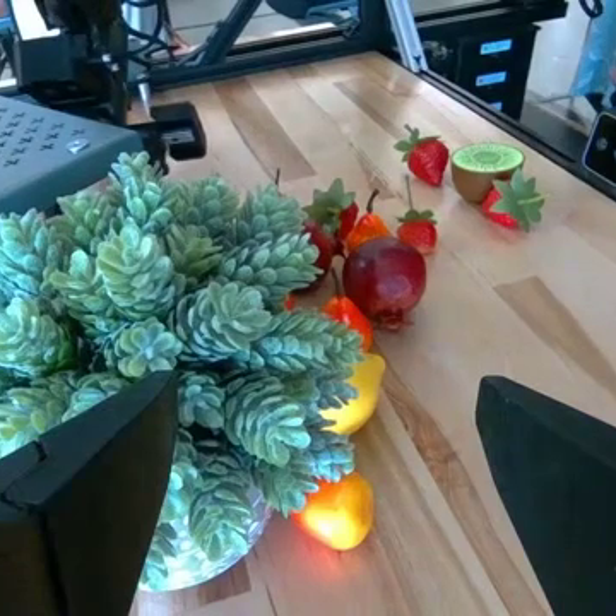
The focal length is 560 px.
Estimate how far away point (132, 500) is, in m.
0.082
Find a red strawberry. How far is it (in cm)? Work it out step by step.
Position in the image: (423, 151)
Opposite edges: (413, 173), (432, 136)
Apparent span = sqrt((432 - 413)^2 + (173 - 136)^2) = 42 px
Real span: about 3.2 cm
Depth = focal length * real span / apparent span = 560 * 3.2 / 42 = 42.7 cm
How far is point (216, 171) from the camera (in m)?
0.515
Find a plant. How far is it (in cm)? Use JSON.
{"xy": [124, 290], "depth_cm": 14.4}
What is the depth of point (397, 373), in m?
0.306
